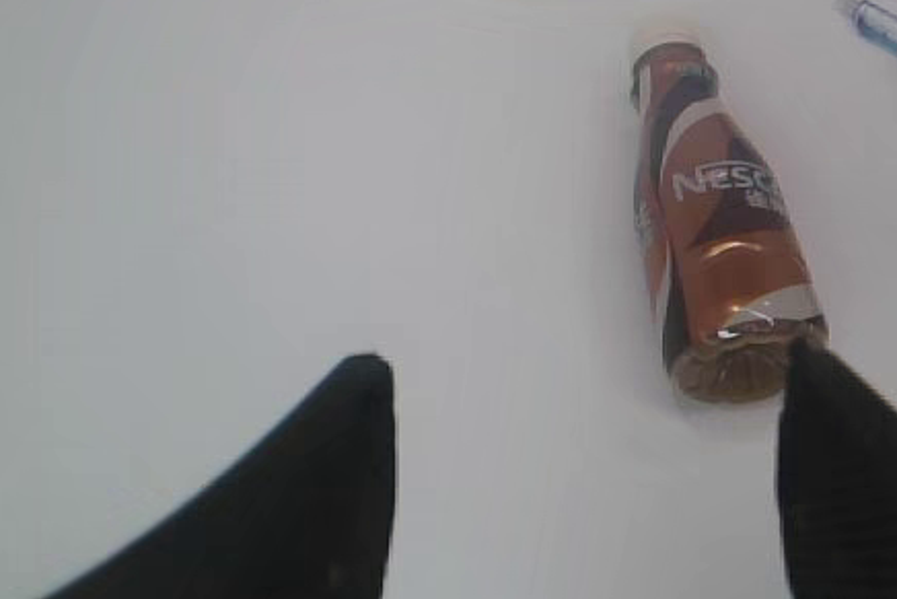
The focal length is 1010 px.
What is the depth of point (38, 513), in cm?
36.1
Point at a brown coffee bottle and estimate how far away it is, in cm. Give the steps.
Pixel: (725, 268)
Edges: (639, 233), (777, 187)
Apparent size = √((777 − 639)² + (233 − 187)²) = 145 px
Actual size ≈ 5.3 cm
Depth = focal length × actual size / apparent size = 1010 × 5.3 / 145 = 36.9 cm
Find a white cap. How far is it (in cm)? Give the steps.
Pixel: (657, 31)
Edges: (630, 43), (698, 27)
Apparent size = √((698 − 630)² + (43 − 27)²) = 70 px
Actual size ≈ 3.1 cm
Depth = focal length × actual size / apparent size = 1010 × 3.1 / 70 = 44.7 cm
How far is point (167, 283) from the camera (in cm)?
41.7
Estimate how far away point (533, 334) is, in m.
0.39
